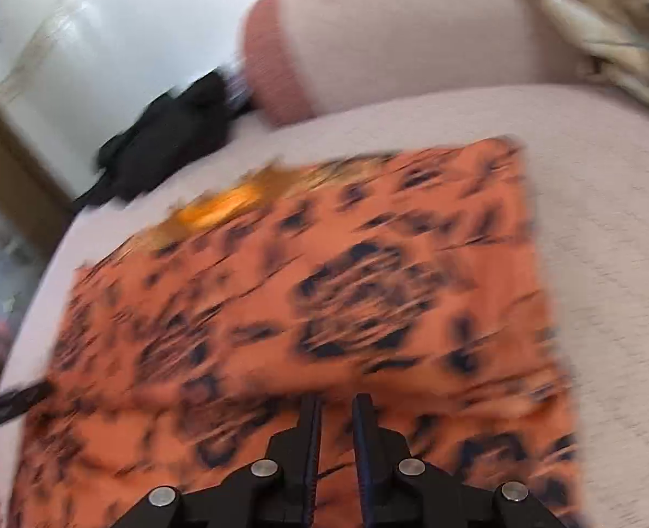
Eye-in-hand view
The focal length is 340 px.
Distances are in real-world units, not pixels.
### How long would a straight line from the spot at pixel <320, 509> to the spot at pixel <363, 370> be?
Looks like 0.072 meters.

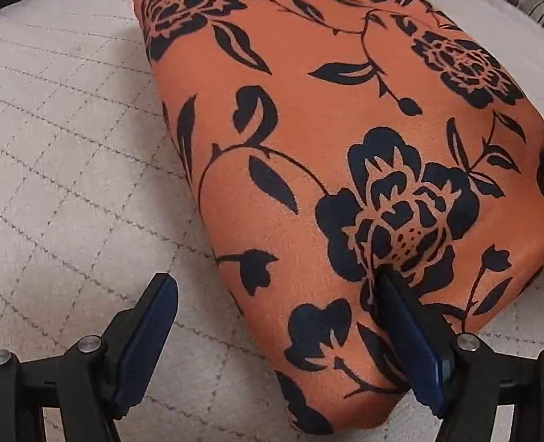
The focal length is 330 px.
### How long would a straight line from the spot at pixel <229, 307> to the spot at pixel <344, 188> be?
Looks like 0.066 meters.

